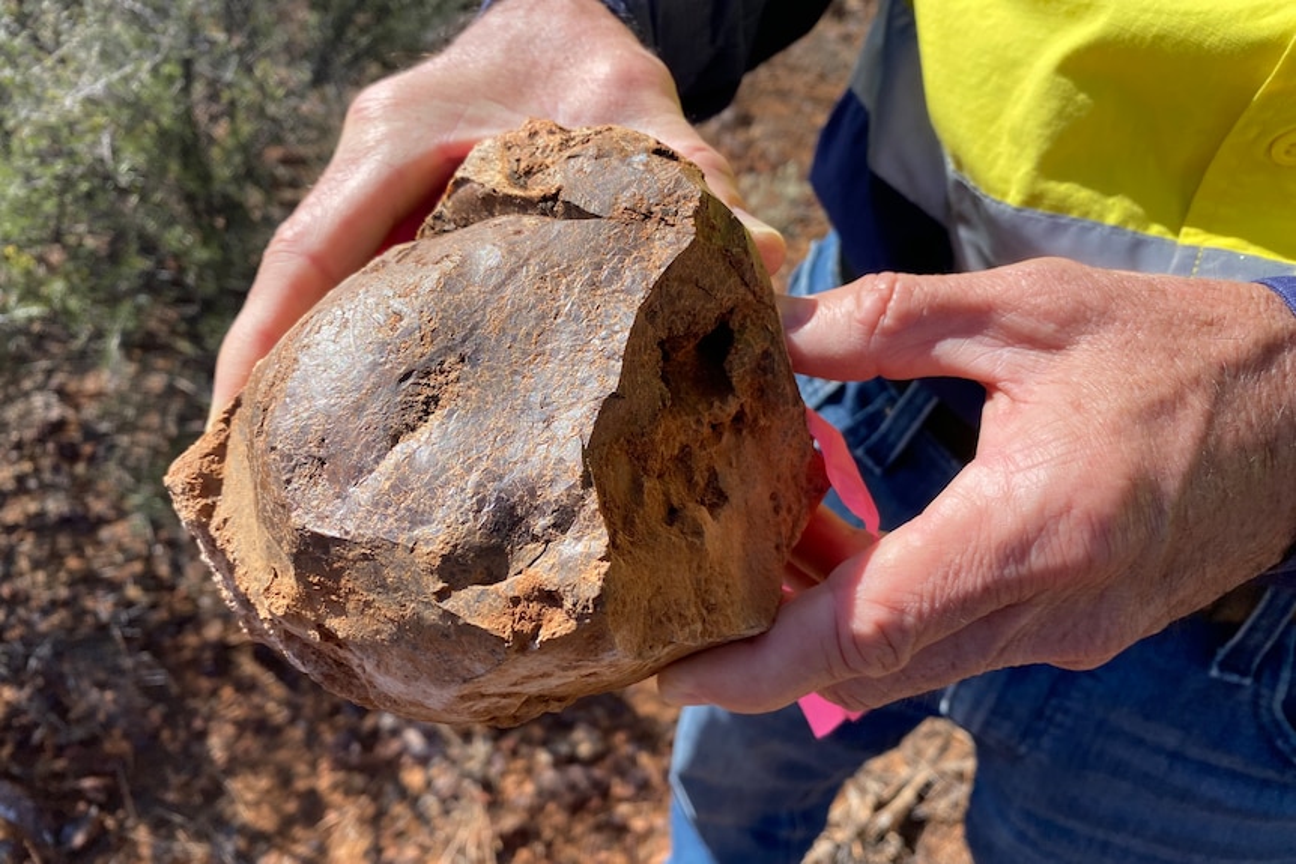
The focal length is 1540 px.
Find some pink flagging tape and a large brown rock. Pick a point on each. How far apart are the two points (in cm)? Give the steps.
Pink flagging tape: pixel (866, 514), depth ≈ 41.5 cm
Large brown rock: pixel (519, 444), depth ≈ 31.5 cm
Gap in the image plane ≈ 8.7 cm
Depth gap = 41.5 − 31.5 = 10.0 cm
Total distance = √(gap in the image plane² + depth gap²) = √(8.7² + 10.0²) = 13.3 cm
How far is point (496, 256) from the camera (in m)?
0.337
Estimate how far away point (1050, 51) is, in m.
0.347
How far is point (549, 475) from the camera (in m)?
0.311
